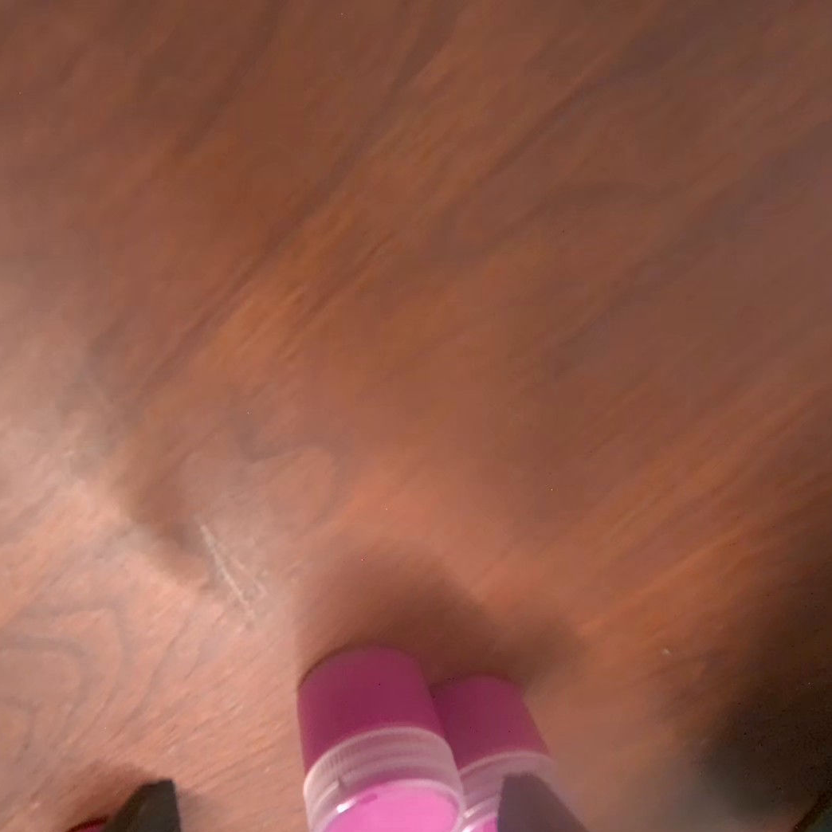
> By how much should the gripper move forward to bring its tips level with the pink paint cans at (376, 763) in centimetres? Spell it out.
one centimetre
